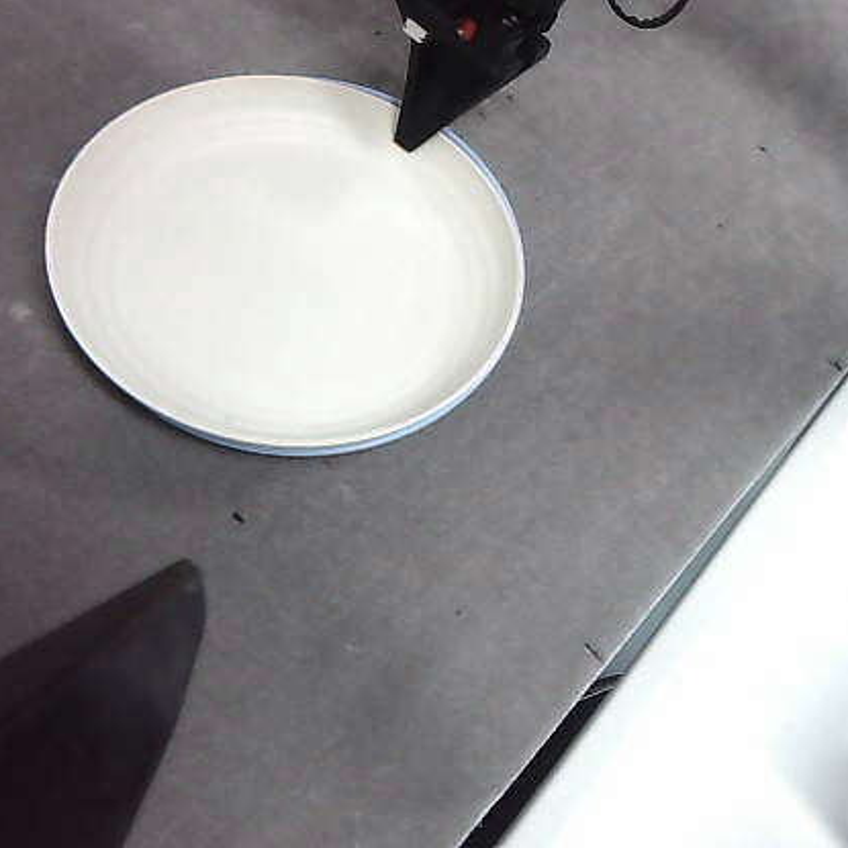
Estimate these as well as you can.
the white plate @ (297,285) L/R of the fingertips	left
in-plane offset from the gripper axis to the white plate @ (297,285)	12.3 cm left; 5.2 cm down
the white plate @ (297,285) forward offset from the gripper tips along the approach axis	32.4 cm
